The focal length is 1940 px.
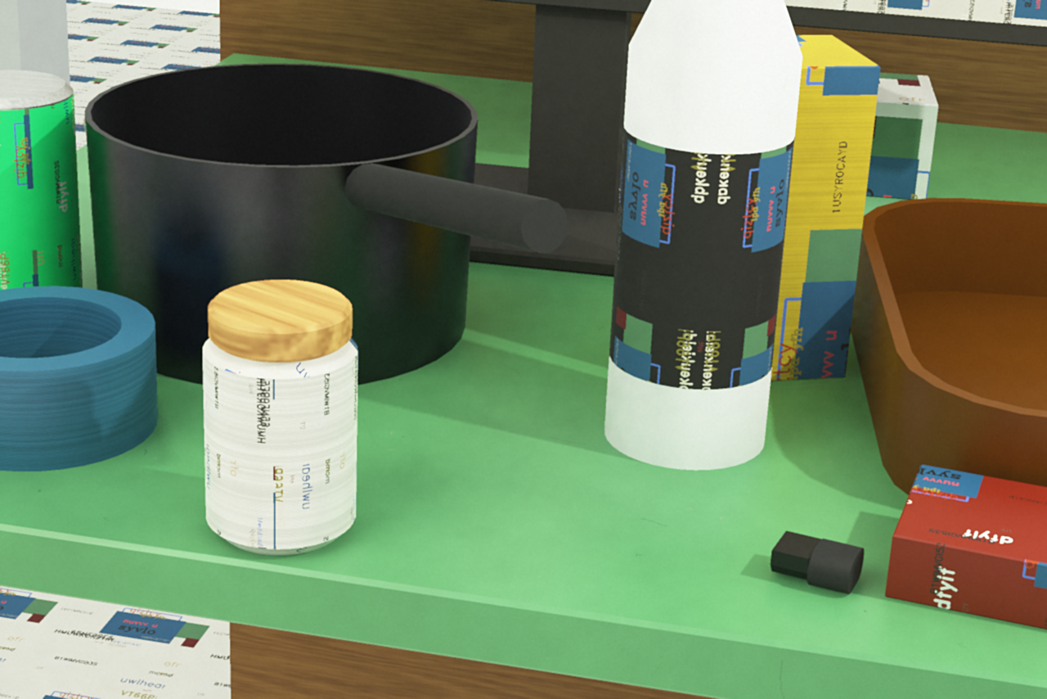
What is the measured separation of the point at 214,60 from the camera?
208.59 inches

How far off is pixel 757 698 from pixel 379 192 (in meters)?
0.290

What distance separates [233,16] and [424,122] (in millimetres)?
556

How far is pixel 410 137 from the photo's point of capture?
42.42 inches

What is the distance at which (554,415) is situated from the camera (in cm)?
93.7

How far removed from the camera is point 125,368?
86.5cm

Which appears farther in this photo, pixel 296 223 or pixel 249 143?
pixel 249 143

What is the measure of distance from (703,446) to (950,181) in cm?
52.1

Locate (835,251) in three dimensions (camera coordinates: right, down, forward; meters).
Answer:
(0.156, -0.049, 0.967)

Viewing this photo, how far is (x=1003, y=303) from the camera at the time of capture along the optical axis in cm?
110.1

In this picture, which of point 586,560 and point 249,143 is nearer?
point 586,560

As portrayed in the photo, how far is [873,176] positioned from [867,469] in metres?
0.430

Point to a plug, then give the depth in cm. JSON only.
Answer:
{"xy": [818, 561], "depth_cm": 78.2}

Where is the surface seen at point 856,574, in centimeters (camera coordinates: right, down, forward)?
(13.5, 9.1, 78.8)

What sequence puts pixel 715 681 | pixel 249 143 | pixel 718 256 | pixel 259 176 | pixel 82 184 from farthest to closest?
pixel 82 184
pixel 249 143
pixel 259 176
pixel 718 256
pixel 715 681

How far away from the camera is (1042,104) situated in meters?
1.453

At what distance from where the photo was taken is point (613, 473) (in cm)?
88.0

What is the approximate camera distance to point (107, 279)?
97.6 centimetres
